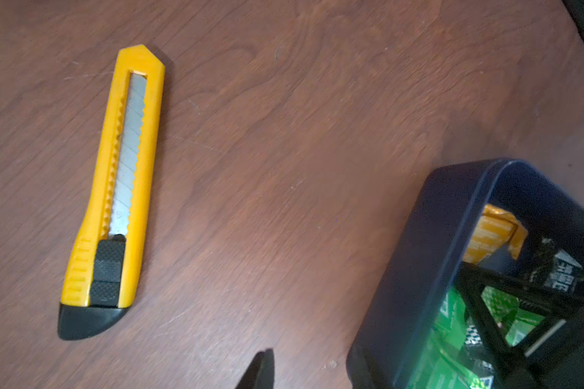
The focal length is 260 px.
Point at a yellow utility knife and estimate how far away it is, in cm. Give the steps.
Location: (104, 265)
Endpoints: (88, 337), (150, 52)
Size in pixels = √((150 - 88)² + (337 - 52)²) = 292 px
Real size ≈ 15.4 cm
Depth = focal length × real size / size in pixels = 260 × 15.4 / 292 = 13.7 cm
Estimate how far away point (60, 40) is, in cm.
14.4
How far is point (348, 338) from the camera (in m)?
0.20
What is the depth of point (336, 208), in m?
0.19
